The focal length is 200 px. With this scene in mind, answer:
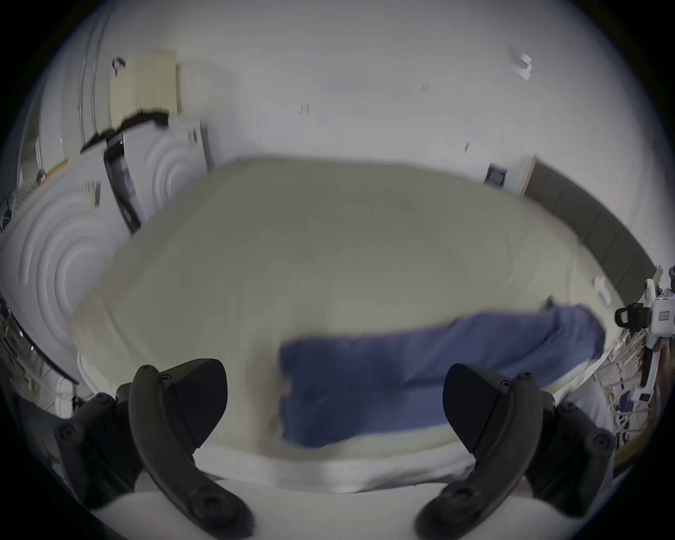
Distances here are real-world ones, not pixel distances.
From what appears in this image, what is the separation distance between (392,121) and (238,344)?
1.19 m

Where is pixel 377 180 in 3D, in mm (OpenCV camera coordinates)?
(154, -352, 717)

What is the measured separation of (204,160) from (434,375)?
4.350ft

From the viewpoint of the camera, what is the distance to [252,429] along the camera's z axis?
166 millimetres

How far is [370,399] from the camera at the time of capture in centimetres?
20.3

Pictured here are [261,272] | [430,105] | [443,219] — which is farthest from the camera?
[430,105]

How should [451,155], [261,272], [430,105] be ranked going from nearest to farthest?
1. [261,272]
2. [430,105]
3. [451,155]

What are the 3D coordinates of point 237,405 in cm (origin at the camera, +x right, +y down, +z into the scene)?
(-12.1, 16.2, 18.4)

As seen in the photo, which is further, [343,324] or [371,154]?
[371,154]

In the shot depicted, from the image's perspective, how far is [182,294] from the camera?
0.953ft

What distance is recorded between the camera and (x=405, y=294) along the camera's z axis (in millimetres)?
314

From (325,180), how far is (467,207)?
21.08 inches

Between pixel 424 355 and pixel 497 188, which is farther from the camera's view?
pixel 497 188

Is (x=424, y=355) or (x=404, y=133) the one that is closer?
(x=424, y=355)

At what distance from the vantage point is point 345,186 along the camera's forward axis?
641mm

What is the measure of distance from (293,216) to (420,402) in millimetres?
457

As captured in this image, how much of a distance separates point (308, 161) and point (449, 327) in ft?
3.20

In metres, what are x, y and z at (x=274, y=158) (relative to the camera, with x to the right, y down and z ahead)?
(-0.363, -0.637, 0.980)

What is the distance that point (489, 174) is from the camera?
988 millimetres

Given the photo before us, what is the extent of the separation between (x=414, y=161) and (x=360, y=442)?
1.26m

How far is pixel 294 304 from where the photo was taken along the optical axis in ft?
0.96

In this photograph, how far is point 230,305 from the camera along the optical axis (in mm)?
285

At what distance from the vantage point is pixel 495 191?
35.72 inches
